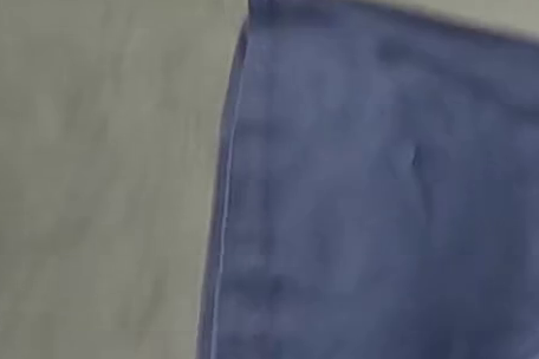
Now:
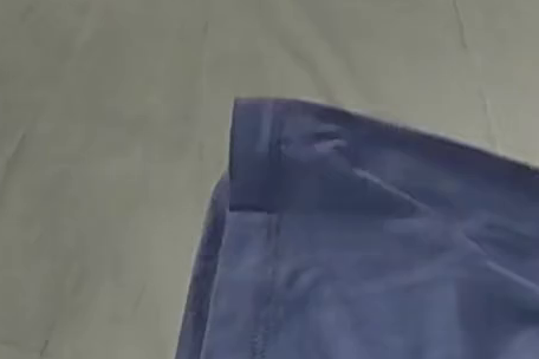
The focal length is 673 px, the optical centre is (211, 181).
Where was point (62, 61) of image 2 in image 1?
out of view
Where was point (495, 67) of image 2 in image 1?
out of view
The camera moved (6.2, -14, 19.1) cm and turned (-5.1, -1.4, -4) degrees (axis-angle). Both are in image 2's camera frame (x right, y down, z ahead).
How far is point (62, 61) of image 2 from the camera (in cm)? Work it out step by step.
Match in image 1: out of view, so can't triangulate
Depth ≈ 29.4 cm
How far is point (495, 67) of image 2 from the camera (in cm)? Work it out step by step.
Match in image 1: out of view, so can't triangulate
Depth ≈ 32.9 cm
